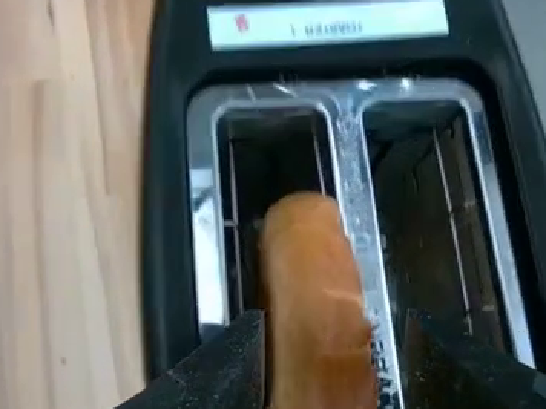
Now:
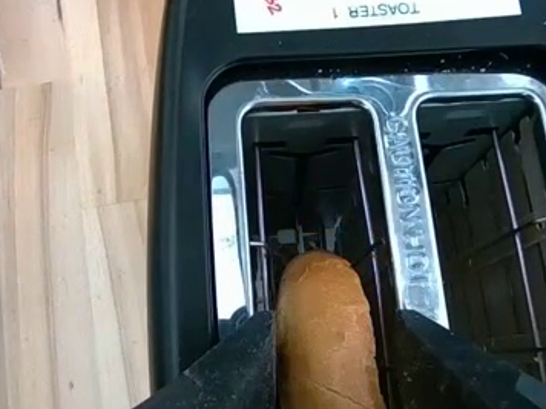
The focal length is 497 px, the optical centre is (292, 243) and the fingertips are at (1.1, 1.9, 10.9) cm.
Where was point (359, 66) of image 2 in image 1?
[314, 76]
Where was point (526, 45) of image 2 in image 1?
[454, 58]
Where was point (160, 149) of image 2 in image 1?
[147, 150]
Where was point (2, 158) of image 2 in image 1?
out of view
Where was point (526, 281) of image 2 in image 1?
[459, 255]
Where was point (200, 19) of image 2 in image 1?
[180, 35]
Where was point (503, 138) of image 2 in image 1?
[442, 134]
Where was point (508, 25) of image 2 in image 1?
[437, 42]
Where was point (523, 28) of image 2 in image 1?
[450, 44]
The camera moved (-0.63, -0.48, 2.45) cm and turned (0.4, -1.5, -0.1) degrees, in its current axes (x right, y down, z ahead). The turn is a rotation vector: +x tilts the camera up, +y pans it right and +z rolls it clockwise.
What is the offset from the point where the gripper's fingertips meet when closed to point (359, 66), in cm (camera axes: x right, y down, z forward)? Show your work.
Match in image 1: (314, 76)
Lens distortion: small
With the camera's turn undone = (314, 76) rotated by (-0.4, 1.5, 0.1) degrees = (327, 80)
Shift in x = 327 - 359 = -32 px
Pixels from centre = 327 - 292 = 35 px
Depth = (focal length × move right - pixels from centre × move ahead) / shift = (497 × (-0.63) - 35 × 2.45) / (-32) = (-313.11 - 85.75) / (-32) = -398.86 / (-32) = 12.5 cm
Right of the camera = (x - centre x) × depth / focal length = (359 - 292) × 12.5 / 497 = 1.7 cm
Down from the camera = (y - centre y) × depth / focal length = (66 - 243) × 12.5 / 497 = -4.5 cm
From the fingertips = (right, down, depth) - fingertips = (1.7, -4.5, 12.5) - (1.1, 1.9, 10.9) = (0.6, -6.4, 1.6) cm
Would closing now pinch that exact spot? no
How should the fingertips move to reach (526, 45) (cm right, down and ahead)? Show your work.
Match in image 1: (454, 58)
Lens distortion: small
With the camera's turn undone = (454, 58) rotated by (-0.4, 1.5, 0.1) degrees = (468, 61)
Shift in x = 468 - 526 = -58 px
Pixels from centre = 468 - 292 = 176 px
Depth = (focal length × move right - pixels from centre × move ahead) / shift = (497 × (-0.63) - 176 × 2.45) / (-58) = (-313.11 - 431.2) / (-58) = -744.31 / (-58) = 12.8 cm
Right of the camera = (x - centre x) × depth / focal length = (526 - 292) × 12.8 / 497 = 6.0 cm
Down from the camera = (y - centre y) × depth / focal length = (45 - 243) × 12.8 / 497 = -5.1 cm
From the fingertips = (right, down, depth) - fingertips = (6.0, -5.1, 12.8) - (1.1, 1.9, 10.9) = (4.9, -7.0, 1.9) cm
Would closing now pinch that exact spot? no
